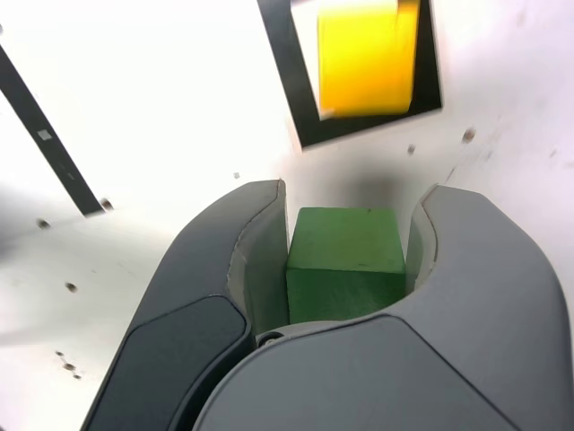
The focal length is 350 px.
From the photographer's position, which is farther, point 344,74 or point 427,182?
point 427,182

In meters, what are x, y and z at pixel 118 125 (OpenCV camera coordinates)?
(-0.118, -0.065, 0.249)

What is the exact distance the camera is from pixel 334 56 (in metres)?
0.144

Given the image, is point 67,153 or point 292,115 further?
point 67,153

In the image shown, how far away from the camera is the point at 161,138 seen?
251 mm

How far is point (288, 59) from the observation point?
0.222 meters

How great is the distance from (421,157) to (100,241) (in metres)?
0.265

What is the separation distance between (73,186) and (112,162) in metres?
0.042

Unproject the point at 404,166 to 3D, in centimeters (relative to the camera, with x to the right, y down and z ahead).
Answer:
(8.6, -3.5, 24.8)

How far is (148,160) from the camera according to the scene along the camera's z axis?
26.0cm

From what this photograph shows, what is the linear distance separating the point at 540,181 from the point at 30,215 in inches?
15.63

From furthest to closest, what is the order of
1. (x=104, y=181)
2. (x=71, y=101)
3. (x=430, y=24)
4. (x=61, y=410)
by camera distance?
(x=61, y=410)
(x=104, y=181)
(x=71, y=101)
(x=430, y=24)

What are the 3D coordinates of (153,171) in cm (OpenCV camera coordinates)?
(-9.8, -3.4, 26.3)

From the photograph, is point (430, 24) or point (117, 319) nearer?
point (430, 24)

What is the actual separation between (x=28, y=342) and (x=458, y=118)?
0.451m

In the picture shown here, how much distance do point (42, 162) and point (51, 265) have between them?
10.0cm

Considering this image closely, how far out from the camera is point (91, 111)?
0.806 ft

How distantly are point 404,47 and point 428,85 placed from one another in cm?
9.4

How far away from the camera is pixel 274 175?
25.8cm

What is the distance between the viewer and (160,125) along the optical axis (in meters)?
0.247

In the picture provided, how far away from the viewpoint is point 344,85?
0.149 meters

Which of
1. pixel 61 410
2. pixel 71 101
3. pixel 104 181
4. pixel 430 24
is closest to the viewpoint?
pixel 430 24

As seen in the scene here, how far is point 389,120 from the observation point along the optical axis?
0.770 ft
